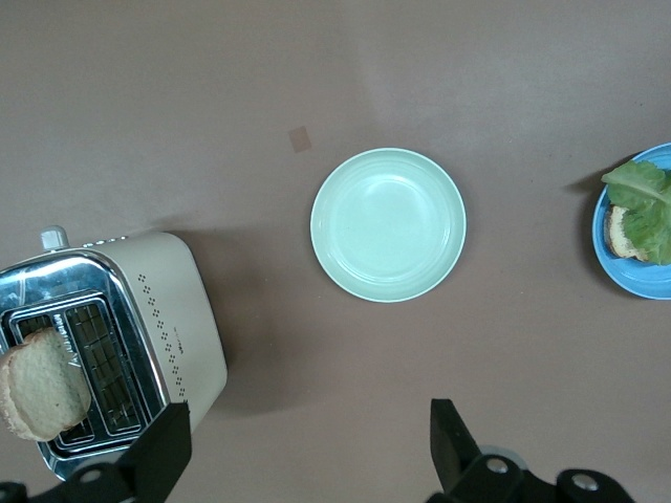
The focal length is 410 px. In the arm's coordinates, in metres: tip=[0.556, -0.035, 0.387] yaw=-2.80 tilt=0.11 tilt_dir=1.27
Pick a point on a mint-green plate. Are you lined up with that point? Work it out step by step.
Mint-green plate: pixel (388, 224)
Going straight down, the gripper lands at: (350, 251)
Offset right in the picture ≈ 0.050 m
Offset up in the picture ≈ 0.035 m
Picture right, in the arm's axes = (cos(yaw), sin(yaw)) = (cos(-2.80), sin(-2.80)) = (-0.942, -0.335)
Picture up, in the arm's axes = (-sin(yaw), cos(yaw)) = (0.335, -0.942)
Move = offset right × picture right + offset up × picture up = 0.050 × (-0.942, -0.335) + 0.035 × (0.335, -0.942) = (-0.035, -0.050) m
New position = tip + move = (0.556, -0.035) + (-0.035, -0.050) = (0.521, -0.085) m
Distance to move = √((-0.035)² + (-0.050)²) = 0.061 m
Lined up (within 0.02 m)? 0.061 ≥ 0.02, so no
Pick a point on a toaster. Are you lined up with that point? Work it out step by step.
Toaster: pixel (124, 299)
Going straight down, the gripper lands at: (350, 251)
Offset right in the picture ≈ -0.213 m
Offset up in the picture ≈ -0.017 m
Picture right, in the arm's axes = (cos(yaw), sin(yaw)) = (cos(-2.80), sin(-2.80)) = (-0.942, -0.335)
Picture up, in the arm's axes = (-sin(yaw), cos(yaw)) = (0.335, -0.942)
Move = offset right × picture right + offset up × picture up = -0.213 × (-0.942, -0.335) + (-0.017) × (0.335, -0.942) = (0.195, 0.087) m
New position = tip + move = (0.556, -0.035) + (0.195, 0.087) = (0.751, 0.052) m
Distance to move = √(0.195² + 0.087²) = 0.214 m
Lined up (within 0.02 m)? 0.214 ≥ 0.02, so no
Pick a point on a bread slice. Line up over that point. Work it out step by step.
Bread slice: pixel (45, 395)
Going straight down, the gripper lands at: (350, 251)
Offset right in the picture ≈ -0.291 m
Offset up in the picture ≈ -0.108 m
Picture right, in the arm's axes = (cos(yaw), sin(yaw)) = (cos(-2.80), sin(-2.80)) = (-0.942, -0.335)
Picture up, in the arm's axes = (-sin(yaw), cos(yaw)) = (0.335, -0.942)
Move = offset right × picture right + offset up × picture up = -0.291 × (-0.942, -0.335) + (-0.108) × (0.335, -0.942) = (0.238, 0.199) m
New position = tip + move = (0.556, -0.035) + (0.238, 0.199) = (0.794, 0.164) m
Distance to move = √(0.238² + 0.199²) = 0.310 m
Lined up before the move (within 0.02 m)? 0.310 ≥ 0.02, so no
